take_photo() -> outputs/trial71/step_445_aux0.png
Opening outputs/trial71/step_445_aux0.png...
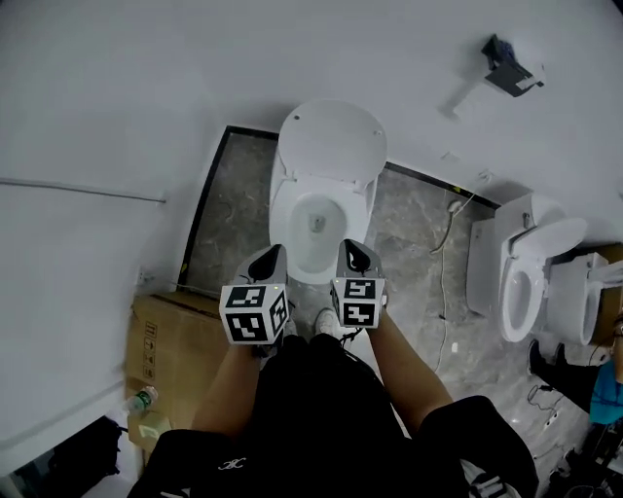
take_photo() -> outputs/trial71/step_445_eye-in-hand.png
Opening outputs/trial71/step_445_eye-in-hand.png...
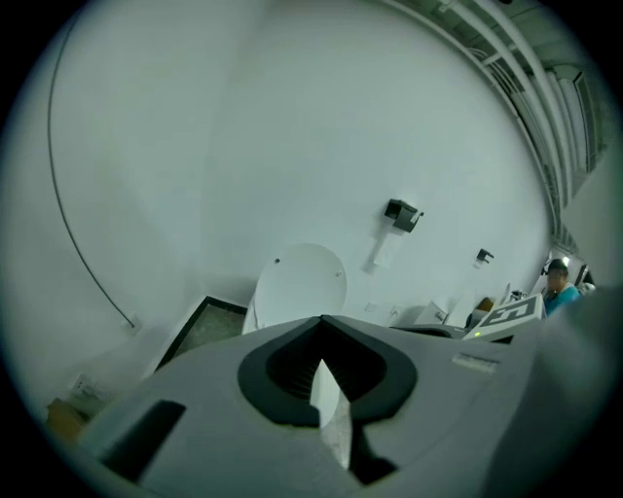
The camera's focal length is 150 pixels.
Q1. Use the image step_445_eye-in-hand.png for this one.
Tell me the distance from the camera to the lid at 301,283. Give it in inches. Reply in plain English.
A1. Seen from the camera, the lid at 301,283 lies at a depth of 22.1 inches.

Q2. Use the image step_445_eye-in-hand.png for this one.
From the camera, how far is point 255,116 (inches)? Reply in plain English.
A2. The estimated depth of point 255,116 from the camera is 21.0 inches.

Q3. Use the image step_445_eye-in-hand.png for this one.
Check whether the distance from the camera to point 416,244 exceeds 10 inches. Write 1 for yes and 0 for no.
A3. 1

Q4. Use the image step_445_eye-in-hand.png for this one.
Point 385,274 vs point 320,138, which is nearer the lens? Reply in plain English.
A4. Of point 385,274 and point 320,138, the shallower in depth is point 320,138.

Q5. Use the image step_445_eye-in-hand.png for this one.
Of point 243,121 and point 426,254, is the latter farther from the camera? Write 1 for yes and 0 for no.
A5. 1

